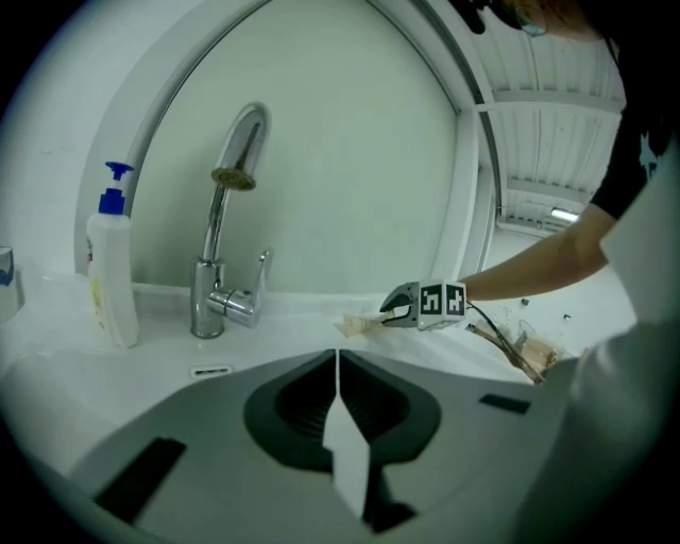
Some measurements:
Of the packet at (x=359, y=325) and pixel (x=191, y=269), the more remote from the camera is the packet at (x=359, y=325).
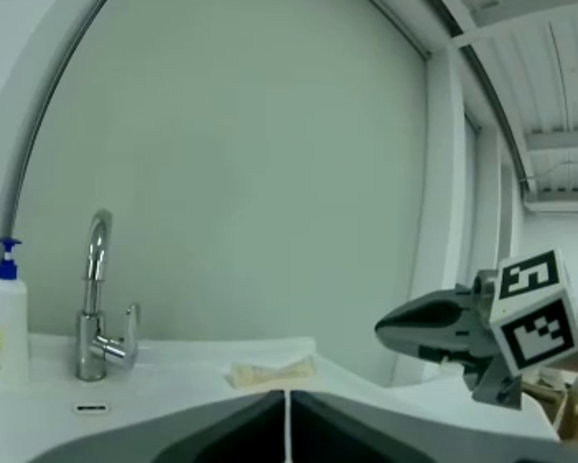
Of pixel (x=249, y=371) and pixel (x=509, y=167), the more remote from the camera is pixel (x=509, y=167).
